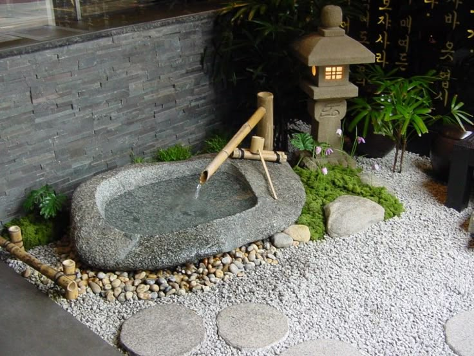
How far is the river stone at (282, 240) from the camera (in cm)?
400.8
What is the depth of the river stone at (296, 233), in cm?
408.2
